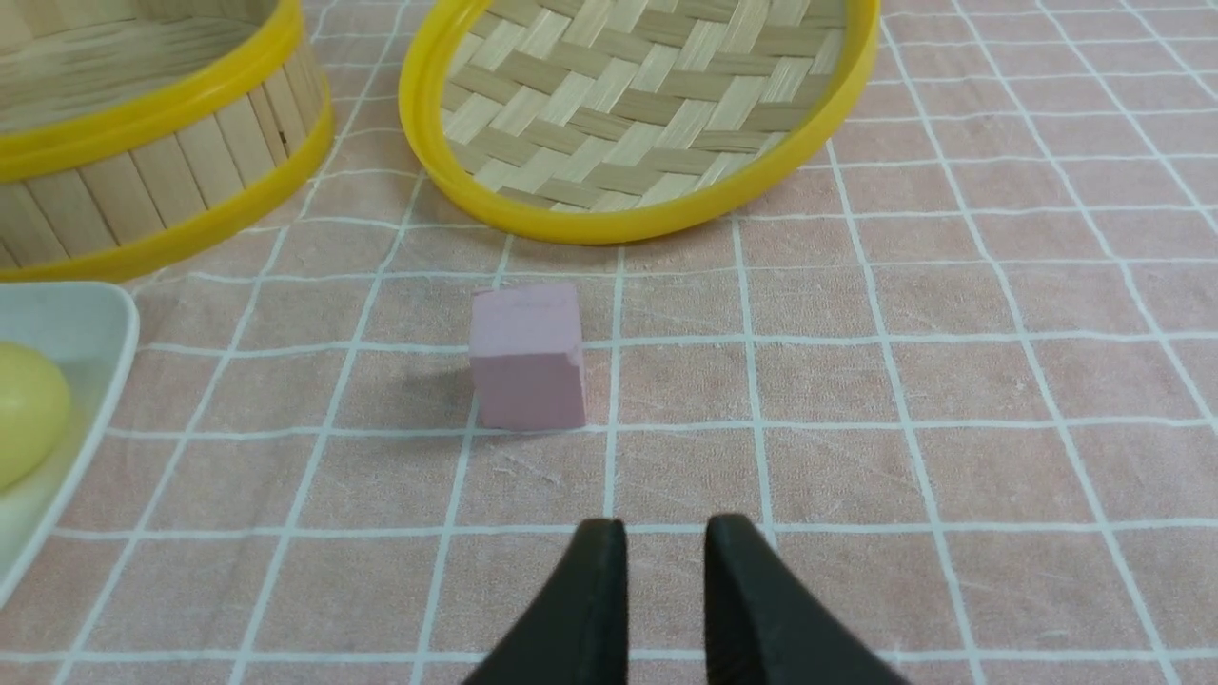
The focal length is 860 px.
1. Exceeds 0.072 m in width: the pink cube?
no
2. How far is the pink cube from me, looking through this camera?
Estimated at 0.27 m.
